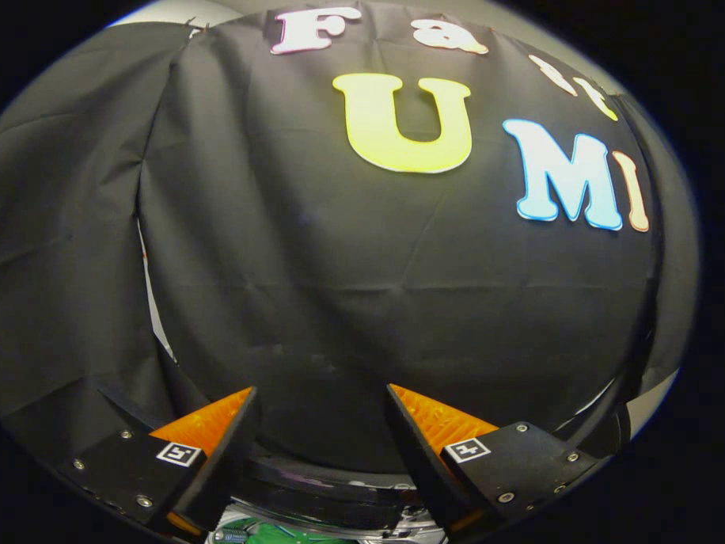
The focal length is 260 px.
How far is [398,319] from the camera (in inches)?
21.41

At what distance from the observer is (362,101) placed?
0.465 meters

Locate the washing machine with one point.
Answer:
(319, 486)

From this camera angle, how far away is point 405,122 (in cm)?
48.2

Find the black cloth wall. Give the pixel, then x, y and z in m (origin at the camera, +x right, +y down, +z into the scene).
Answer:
(366, 288), at (0.009, 0.039, 0.531)

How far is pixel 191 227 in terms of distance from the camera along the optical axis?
44.6 centimetres

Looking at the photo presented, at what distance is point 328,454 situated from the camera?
61.0 cm

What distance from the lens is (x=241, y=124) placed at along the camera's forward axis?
0.433m

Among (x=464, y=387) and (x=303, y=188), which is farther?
(x=464, y=387)

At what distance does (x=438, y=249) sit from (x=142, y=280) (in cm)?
64.4

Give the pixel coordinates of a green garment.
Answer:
(291, 542)

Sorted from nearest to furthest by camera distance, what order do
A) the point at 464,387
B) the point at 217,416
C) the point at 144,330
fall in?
the point at 217,416, the point at 144,330, the point at 464,387

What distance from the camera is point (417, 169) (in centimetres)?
49.9

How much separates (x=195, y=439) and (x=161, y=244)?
52.4 cm

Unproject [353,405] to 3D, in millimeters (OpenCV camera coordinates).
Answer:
(-12, 384, 576)

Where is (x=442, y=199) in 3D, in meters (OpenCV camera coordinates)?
(0.171, -0.172, 0.508)

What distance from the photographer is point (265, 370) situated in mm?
540

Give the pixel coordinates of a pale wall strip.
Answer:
(651, 399)

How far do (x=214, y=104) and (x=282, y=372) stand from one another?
2.478 feet

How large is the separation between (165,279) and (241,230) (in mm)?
213
